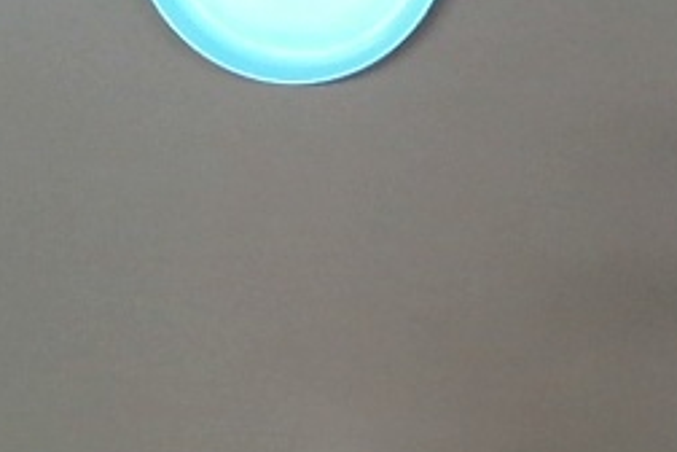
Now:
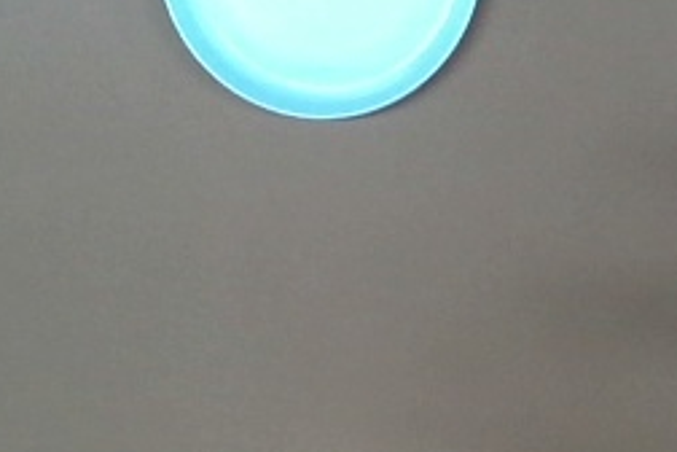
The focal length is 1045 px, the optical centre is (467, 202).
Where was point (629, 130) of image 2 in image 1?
[604, 95]
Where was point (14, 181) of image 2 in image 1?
out of view
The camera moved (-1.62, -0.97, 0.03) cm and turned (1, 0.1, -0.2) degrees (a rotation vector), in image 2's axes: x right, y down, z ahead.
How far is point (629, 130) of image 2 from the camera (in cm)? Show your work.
Same point in image 1: (604, 95)
Lens distortion: small
With the camera's turn undone = (604, 95) rotated by (-1, -0.1, 0.2) degrees = (602, 114)
Disparity in x = 602 − 629 = -27 px
Pixels from centre = 602 − 467 = 135 px
Depth = (focal length × move right − pixels from centre × move ahead) ÷ disparity = (1045 × (-1.62) − 135 × 0.03) ÷ (-27) = (-1692.9 − 4.05) ÷ (-27) = -1696.95 ÷ (-27) = 62.9 cm
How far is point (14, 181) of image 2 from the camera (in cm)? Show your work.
Same point in image 1: out of view, so can't triangulate
Depth ≈ 63.6 cm
